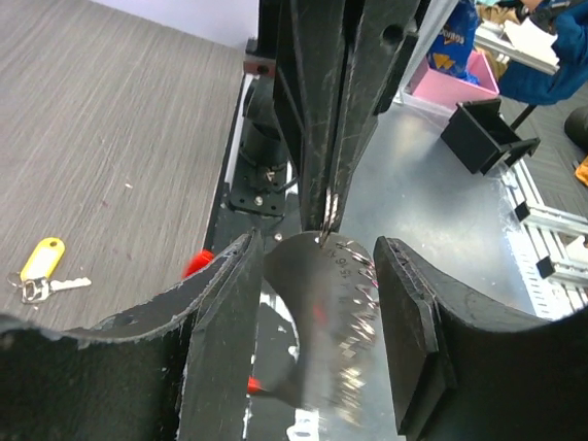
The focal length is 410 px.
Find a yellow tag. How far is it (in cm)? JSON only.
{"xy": [42, 263], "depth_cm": 37.1}
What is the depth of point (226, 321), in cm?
9.3
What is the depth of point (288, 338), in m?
0.42
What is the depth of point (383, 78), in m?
0.15
